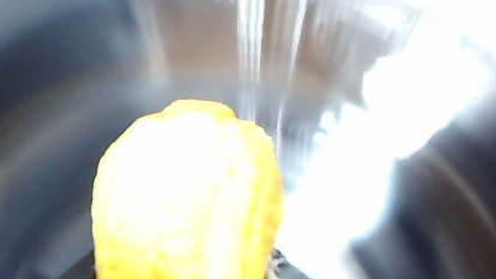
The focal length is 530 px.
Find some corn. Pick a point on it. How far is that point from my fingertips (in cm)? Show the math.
Where the fingertips would meet: at (183, 258), depth ≈ 13.4 cm
Corn: at (186, 264), depth ≈ 9.4 cm
Ahead = object depth - fingertip depth = 9.4 - 13.4 = -4.0 cm
Right of the fingertips ≈ 0.1 cm
Down from the fingertips ≈ -0.7 cm
Distance = √(ahead² + right² + down²) = √((-4.0)² + 0.1² + (-0.7)²) = 4.1 cm
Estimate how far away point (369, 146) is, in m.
0.176
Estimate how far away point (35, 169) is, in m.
0.194
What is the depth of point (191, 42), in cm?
17.4
